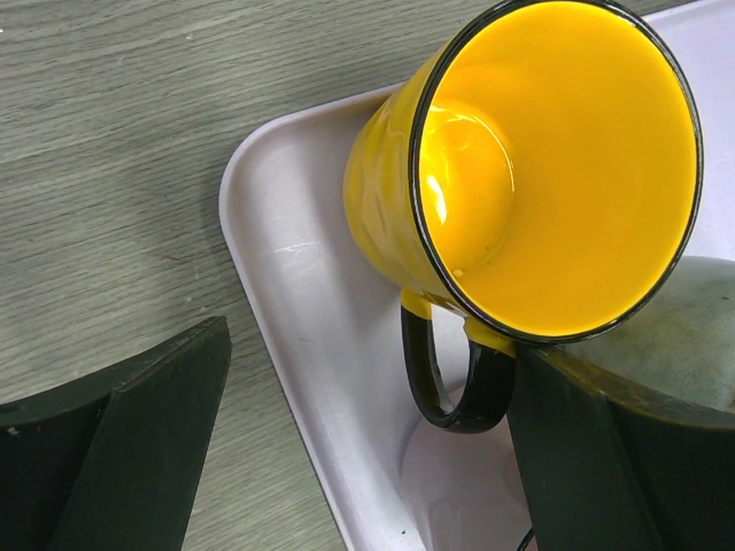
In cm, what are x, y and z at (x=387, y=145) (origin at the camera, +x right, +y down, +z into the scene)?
(0.5, -3.4, 11.6)

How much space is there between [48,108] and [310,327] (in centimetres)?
12.1

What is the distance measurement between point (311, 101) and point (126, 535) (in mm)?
152

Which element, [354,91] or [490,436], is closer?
[490,436]

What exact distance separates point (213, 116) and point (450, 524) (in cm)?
16.9

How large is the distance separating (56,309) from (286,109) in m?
0.112

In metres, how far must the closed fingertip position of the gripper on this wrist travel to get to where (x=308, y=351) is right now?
0.046

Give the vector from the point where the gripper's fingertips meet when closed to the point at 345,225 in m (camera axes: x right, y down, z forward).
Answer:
(-0.007, -0.038, 0.034)

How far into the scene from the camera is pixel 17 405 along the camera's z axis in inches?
3.04

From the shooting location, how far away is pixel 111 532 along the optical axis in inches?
3.24

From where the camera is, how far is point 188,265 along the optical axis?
0.171 metres

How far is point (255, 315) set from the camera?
173 mm

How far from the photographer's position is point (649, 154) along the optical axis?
0.425ft

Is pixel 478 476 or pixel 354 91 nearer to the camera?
pixel 478 476

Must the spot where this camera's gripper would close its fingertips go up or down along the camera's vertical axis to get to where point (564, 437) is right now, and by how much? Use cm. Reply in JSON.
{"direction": "down", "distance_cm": 1.8}

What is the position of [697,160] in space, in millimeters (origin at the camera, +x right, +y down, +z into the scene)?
(90, -32, 122)

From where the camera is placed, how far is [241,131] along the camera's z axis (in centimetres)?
17.1

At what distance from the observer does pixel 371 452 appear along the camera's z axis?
0.657 feet

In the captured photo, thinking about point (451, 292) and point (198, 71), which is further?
point (198, 71)

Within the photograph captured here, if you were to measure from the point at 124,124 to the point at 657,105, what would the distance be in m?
0.171

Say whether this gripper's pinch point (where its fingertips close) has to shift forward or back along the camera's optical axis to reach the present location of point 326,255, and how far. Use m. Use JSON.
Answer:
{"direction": "forward", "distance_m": 0.035}

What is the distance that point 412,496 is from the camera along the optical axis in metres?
0.185

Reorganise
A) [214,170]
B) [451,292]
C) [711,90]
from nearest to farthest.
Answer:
[451,292], [214,170], [711,90]

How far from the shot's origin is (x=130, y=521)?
87mm

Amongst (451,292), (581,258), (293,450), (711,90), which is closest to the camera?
(451,292)

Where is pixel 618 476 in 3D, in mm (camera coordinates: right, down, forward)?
(44, 35, 77)

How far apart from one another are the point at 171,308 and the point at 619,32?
168 mm
